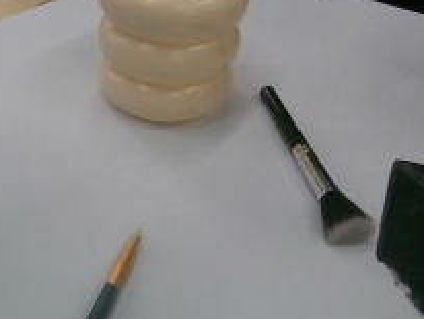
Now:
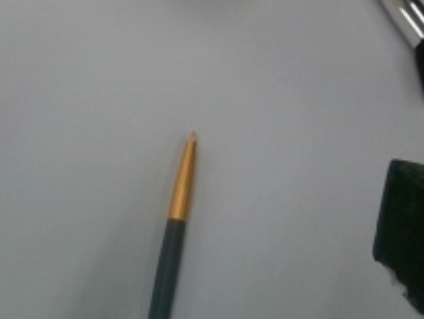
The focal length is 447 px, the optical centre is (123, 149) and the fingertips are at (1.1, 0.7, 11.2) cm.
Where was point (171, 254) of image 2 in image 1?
[101, 308]
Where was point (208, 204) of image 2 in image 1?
[141, 282]
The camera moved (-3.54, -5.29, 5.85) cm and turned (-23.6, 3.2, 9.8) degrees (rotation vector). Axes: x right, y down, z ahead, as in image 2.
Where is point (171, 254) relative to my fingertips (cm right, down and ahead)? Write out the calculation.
Same point in image 1: (101, 308)
Lens distortion: small
Corrected for the turn = (101, 308) rotated by (23.6, -3.2, -9.8) degrees = (88, 122)
Shift in y = 122 - 254 = -132 px
Pixels from centre = 122 - 149 = -27 px
Depth = (focal length * move down - pixels from centre * move ahead) / shift = (447 * (-5.29) - (-27) * 5.85) / (-132) = (-2364.63 - (-157.95)) / (-132) = -2206.68 / (-132) = 16.7 cm
Right of the camera = (x - centre x) * depth / focal length = (171 - 123) * 16.7 / 447 = 1.8 cm
Down from the camera = (y - centre y) * depth / focal length = (254 - 149) * 16.7 / 447 = 3.9 cm
From the fingertips = (right, down, depth) - fingertips = (1.8, 3.9, 16.7) - (1.1, 0.7, 11.2) = (0.7, 3.2, 5.5) cm
Between the fingers? no
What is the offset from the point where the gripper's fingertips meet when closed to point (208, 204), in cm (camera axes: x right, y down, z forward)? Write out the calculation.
Same point in image 1: (141, 282)
Lens distortion: small
Corrected for the turn = (141, 282) rotated by (23.6, -3.2, -9.8) degrees = (122, 92)
Shift in y = 92 - 204 = -112 px
Pixels from centre = 92 - 149 = -57 px
Depth = (focal length * move down - pixels from centre * move ahead) / shift = (447 * (-5.29) - (-57) * 5.85) / (-112) = (-2364.63 - (-333.45)) / (-112) = -2031.18 / (-112) = 18.1 cm
Right of the camera = (x - centre x) * depth / focal length = (208 - 123) * 18.1 / 447 = 3.4 cm
Down from the camera = (y - centre y) * depth / focal length = (204 - 149) * 18.1 / 447 = 2.2 cm
From the fingertips = (right, down, depth) - fingertips = (3.4, 2.2, 18.1) - (1.1, 0.7, 11.2) = (2.3, 1.5, 6.9) cm
Between the fingers? no
